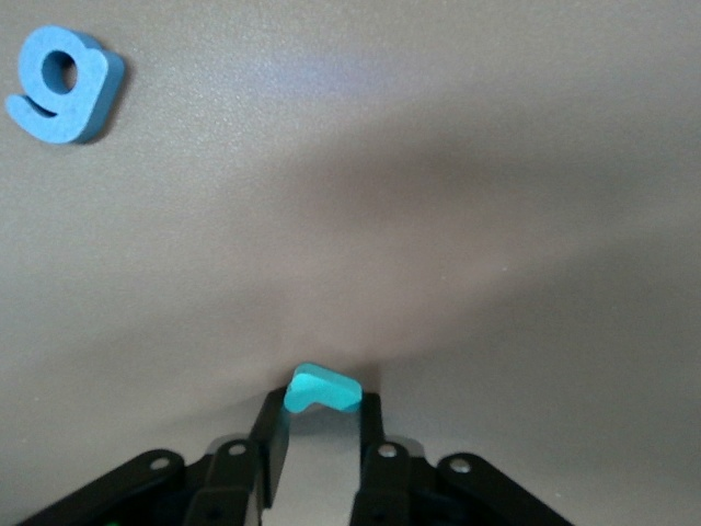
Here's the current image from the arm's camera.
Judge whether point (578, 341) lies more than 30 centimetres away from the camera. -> no
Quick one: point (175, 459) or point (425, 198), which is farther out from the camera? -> point (425, 198)
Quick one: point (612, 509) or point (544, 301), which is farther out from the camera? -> point (612, 509)
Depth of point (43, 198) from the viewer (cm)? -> ~14.0 centimetres
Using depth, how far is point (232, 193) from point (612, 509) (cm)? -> ~18.6 centimetres
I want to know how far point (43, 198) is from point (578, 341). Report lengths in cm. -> ~18.8 centimetres
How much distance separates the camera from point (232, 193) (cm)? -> ~13.7 centimetres
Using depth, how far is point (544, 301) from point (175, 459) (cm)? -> ~12.2 centimetres
